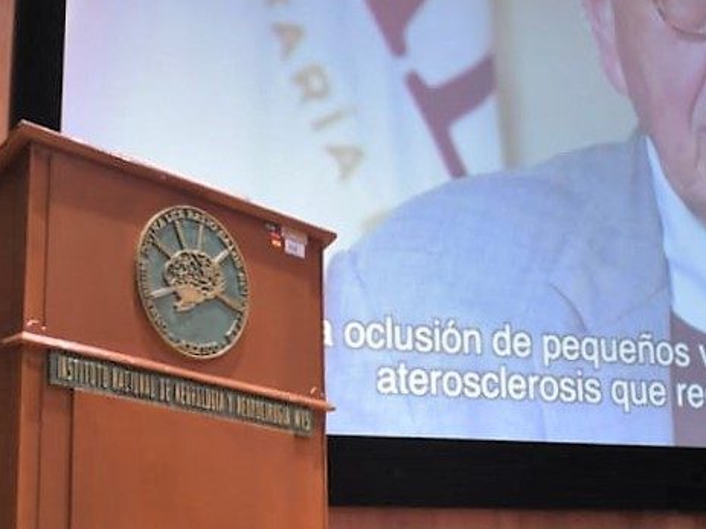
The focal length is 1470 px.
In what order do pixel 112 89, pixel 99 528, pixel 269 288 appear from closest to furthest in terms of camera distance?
pixel 99 528 < pixel 269 288 < pixel 112 89

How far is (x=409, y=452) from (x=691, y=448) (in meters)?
0.95

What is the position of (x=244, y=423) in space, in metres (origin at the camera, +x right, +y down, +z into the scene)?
(-0.12, 0.18, 1.68)

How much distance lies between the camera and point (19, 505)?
143 cm

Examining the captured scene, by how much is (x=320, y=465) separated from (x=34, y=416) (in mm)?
425

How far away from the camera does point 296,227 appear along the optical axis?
1.81m

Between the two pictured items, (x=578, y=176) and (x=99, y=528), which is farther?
(x=578, y=176)

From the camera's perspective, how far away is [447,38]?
15.4 feet

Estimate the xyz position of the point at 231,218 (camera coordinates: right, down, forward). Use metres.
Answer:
(-0.14, -0.05, 1.74)

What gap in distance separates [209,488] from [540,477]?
2893mm

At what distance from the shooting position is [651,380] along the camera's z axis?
4584mm

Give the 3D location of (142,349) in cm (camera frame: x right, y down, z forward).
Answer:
(-23, 9, 159)

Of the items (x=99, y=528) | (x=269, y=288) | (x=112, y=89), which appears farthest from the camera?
(x=112, y=89)

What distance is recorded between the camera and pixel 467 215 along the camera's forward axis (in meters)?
4.54

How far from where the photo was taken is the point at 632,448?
4.49 m

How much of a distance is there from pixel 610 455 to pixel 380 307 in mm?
850

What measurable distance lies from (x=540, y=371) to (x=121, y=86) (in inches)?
59.6

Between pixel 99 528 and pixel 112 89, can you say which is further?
pixel 112 89

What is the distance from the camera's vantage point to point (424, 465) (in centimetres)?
426

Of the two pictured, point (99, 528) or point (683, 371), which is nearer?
point (99, 528)

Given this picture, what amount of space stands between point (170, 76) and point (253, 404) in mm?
2793

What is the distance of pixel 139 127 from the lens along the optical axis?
4.29 m

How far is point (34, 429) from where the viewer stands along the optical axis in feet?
4.82
